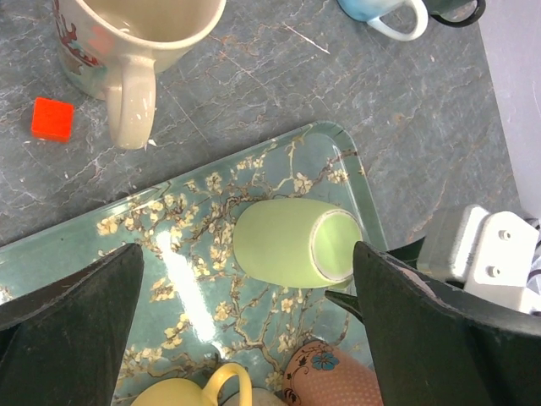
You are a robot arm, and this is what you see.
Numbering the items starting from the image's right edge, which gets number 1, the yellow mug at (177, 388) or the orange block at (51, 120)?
The yellow mug.
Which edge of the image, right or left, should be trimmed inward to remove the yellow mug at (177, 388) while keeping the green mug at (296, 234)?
Left.
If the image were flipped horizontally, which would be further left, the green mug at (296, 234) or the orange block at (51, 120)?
The green mug.
